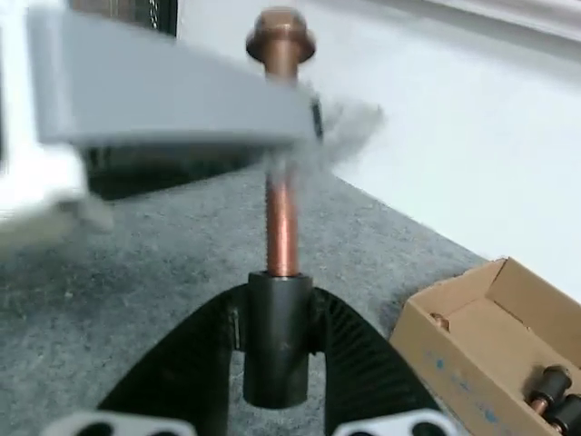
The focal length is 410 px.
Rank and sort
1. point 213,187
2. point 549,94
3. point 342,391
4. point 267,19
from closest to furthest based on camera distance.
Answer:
point 342,391 < point 267,19 < point 549,94 < point 213,187

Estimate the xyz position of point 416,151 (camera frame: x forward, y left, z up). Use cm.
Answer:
(50.3, -14.1, 8.3)

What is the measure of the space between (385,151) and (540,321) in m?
0.261

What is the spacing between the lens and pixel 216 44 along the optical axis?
67.0 cm

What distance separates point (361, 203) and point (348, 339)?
1.446 ft

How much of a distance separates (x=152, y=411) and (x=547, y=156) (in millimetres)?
451

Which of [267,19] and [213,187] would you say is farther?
[213,187]

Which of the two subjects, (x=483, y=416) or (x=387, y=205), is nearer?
(x=483, y=416)

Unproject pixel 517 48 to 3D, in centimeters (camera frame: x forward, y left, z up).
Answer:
(40.7, -21.5, 16.8)

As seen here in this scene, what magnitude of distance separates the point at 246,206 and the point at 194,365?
389 millimetres

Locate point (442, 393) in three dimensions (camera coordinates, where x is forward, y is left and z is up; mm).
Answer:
(301, -103, -128)

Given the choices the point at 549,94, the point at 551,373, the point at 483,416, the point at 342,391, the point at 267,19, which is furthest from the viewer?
the point at 549,94

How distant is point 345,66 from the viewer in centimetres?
53.1

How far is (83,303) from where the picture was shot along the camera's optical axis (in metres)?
0.314

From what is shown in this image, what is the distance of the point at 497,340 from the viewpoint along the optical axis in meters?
0.370

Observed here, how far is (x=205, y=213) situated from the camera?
446 mm

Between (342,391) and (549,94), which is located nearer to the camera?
(342,391)

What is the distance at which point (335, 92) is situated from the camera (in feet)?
1.809

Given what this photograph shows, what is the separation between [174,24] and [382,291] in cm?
60.0

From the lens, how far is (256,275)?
0.120m

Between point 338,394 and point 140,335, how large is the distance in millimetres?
253

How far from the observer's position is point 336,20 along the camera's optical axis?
521 millimetres

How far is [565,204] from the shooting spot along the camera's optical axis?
1.382 feet
